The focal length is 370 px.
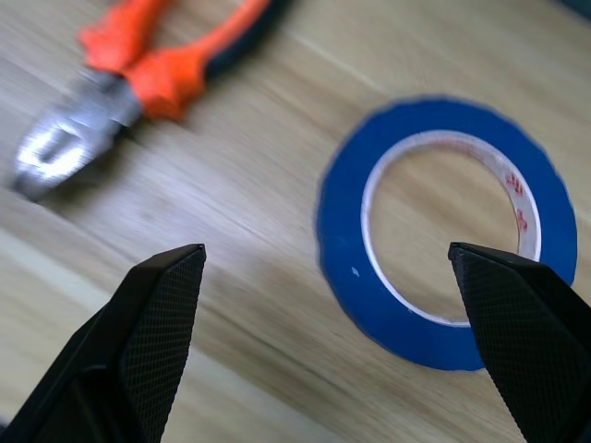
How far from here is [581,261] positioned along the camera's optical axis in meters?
0.172

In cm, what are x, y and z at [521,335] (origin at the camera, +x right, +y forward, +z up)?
(4.6, 7.2, -2.3)

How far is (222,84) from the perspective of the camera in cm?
16.0

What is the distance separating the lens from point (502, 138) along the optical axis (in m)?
0.176

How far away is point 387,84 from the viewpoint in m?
0.173

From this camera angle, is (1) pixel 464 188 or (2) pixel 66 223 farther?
(1) pixel 464 188

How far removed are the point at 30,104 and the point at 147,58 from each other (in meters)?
0.050

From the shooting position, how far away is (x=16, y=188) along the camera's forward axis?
0.420ft

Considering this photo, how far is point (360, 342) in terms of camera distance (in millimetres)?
149

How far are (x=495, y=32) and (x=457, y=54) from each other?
0.028 metres

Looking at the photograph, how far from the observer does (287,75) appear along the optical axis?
0.166 m

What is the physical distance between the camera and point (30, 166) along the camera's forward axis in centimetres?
12.7

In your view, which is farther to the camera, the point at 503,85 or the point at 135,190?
the point at 503,85

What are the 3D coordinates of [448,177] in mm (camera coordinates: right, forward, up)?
(74, 170, 20)

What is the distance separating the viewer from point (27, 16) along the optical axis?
14.9 cm

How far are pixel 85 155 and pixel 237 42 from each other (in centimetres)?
7.6

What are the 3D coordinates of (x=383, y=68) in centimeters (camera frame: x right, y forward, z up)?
(4.5, 17.5, 7.4)

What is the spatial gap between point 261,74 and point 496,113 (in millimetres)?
116

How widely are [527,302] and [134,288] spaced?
76 millimetres

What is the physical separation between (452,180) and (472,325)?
95 mm

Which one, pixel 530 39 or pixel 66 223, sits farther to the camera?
pixel 530 39
